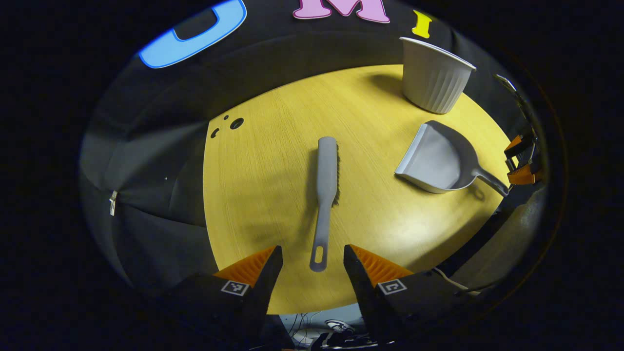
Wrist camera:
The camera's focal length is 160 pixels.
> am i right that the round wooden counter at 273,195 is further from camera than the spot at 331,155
yep
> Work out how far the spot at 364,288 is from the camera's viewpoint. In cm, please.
7.7 cm
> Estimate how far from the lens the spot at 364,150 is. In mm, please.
319 mm
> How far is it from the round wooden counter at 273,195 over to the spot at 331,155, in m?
0.149 m
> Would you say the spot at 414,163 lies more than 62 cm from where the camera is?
nope
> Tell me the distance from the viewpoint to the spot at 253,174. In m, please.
0.339 m
